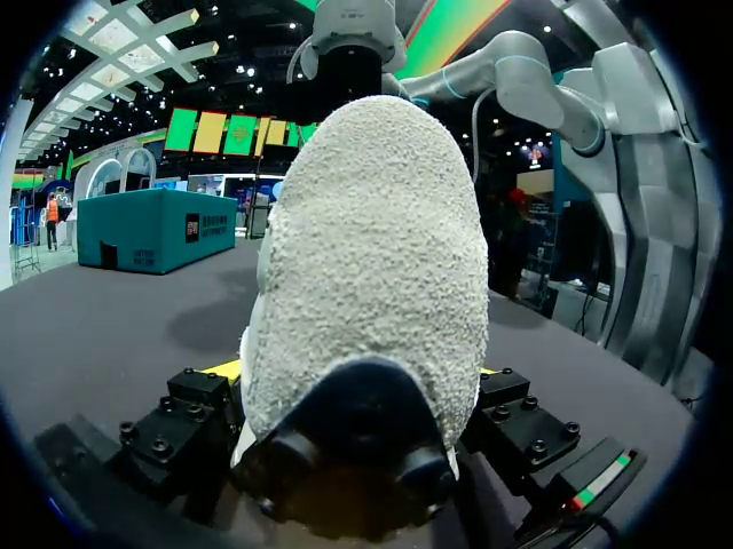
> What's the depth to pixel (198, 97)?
139.5 inches
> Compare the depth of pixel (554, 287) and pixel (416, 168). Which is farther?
pixel (554, 287)
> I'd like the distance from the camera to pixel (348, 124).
2.4 inches
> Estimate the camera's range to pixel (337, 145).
2.4 inches
